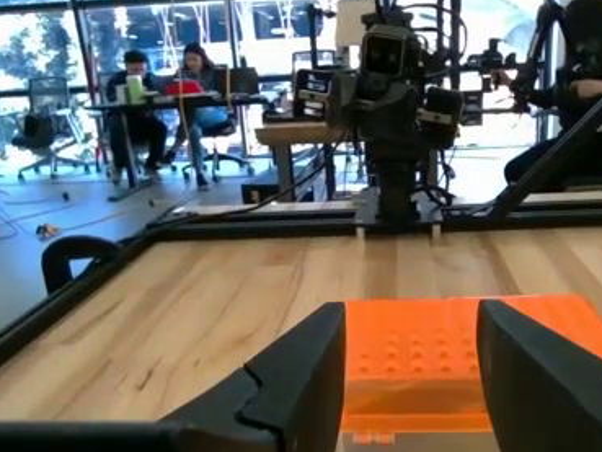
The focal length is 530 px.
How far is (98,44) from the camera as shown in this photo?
4.263 metres

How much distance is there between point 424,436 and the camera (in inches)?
12.54

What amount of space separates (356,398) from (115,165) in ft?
13.576

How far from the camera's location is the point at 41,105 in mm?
4468

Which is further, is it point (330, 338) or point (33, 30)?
point (33, 30)

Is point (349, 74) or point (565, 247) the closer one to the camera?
point (349, 74)

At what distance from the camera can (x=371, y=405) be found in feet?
1.034

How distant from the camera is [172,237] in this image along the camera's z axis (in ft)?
2.664

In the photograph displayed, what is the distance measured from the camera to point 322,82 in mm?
595

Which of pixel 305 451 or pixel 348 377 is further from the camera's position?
pixel 348 377

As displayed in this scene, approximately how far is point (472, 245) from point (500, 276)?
0.336 ft

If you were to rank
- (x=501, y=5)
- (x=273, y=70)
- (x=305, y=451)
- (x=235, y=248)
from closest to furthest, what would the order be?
(x=305, y=451) < (x=235, y=248) < (x=501, y=5) < (x=273, y=70)

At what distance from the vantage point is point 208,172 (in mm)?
3914

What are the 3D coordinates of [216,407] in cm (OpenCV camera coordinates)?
(-1.0, 2.2, 6.5)

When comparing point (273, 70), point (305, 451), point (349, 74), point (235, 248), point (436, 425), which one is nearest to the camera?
point (305, 451)

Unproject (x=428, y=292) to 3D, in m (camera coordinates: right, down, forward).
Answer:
(0.137, 0.072, 0.555)

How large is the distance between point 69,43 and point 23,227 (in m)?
1.602

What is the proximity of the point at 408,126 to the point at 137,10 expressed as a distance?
4.106m

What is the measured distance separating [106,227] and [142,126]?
1094mm

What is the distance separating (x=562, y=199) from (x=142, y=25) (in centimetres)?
404.5

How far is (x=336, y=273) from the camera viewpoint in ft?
2.085

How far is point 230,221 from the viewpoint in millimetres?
816

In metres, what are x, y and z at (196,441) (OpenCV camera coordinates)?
(-0.007, 0.015, 0.038)
